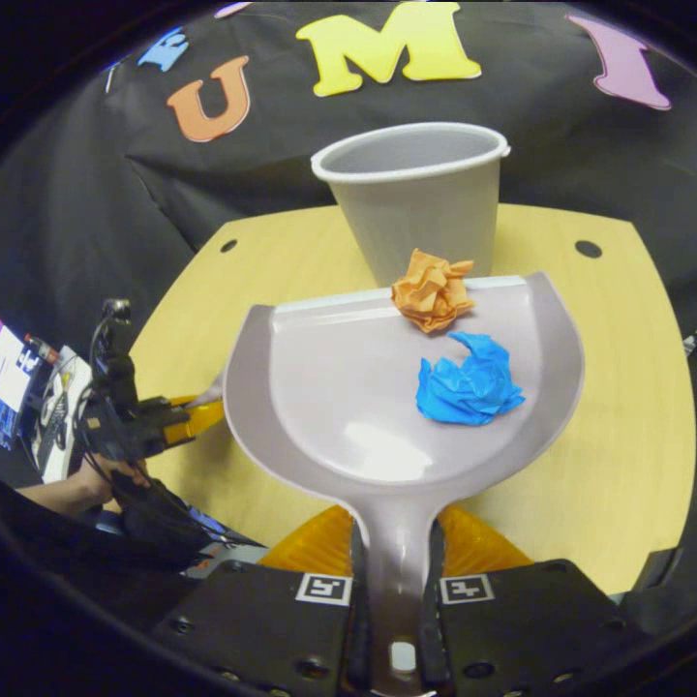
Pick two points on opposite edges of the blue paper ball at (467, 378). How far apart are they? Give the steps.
Real span ≈ 5.0 cm
Opposite edges: (418, 375), (514, 382)
Span in the image = sqrt((514 - 418)^2 + (382 - 375)^2) = 96 px
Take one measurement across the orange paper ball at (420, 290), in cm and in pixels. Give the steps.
Real span ≈ 4.9 cm
Opposite edges: (391, 284), (472, 302)
Span in the image = sqrt((472 - 391)^2 + (302 - 284)^2) = 83 px
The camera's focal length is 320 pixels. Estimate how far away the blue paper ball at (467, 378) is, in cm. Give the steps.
Depth = focal length * real span / span in the image = 320 * 5.0 / 96 = 16.7 cm
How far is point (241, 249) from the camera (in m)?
0.66
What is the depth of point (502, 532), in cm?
27.6
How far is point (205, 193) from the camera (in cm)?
65.8
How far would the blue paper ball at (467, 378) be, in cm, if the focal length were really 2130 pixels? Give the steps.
Depth = focal length * real span / span in the image = 2130 * 5.0 / 96 = 110.9 cm
